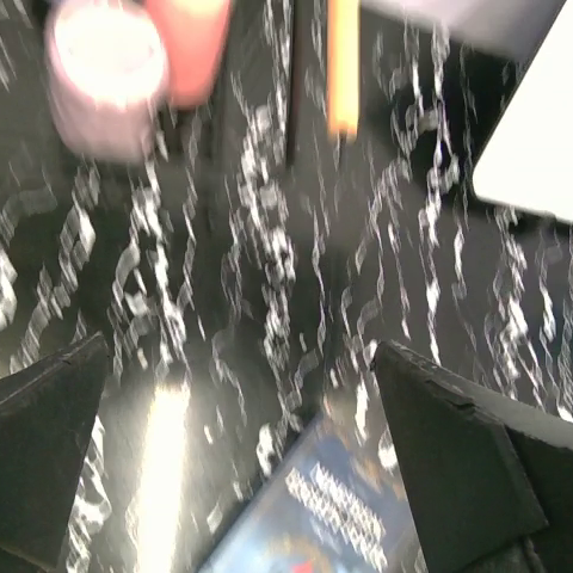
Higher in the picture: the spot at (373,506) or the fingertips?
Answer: The fingertips
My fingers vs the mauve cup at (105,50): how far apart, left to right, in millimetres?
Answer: Left 100 mm
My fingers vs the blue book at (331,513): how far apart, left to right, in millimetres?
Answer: Right 77 mm
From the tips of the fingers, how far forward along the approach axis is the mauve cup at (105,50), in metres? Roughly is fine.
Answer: 0.25 m
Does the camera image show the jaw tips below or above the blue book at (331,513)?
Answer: Above
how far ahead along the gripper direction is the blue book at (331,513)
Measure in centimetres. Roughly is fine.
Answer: 4 cm
